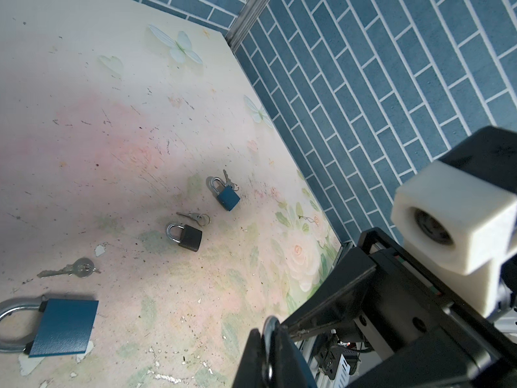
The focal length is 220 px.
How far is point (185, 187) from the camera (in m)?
0.36
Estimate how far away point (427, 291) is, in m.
0.12
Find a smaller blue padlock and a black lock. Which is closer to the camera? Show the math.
Smaller blue padlock: at (228, 198), depth ~ 40.8 cm
Black lock: at (189, 240), depth ~ 32.5 cm
Compare the depths: 32.5 < 40.8
Closer to the camera: black lock
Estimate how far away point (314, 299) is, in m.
0.13
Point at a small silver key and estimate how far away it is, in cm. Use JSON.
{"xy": [82, 268], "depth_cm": 23.4}
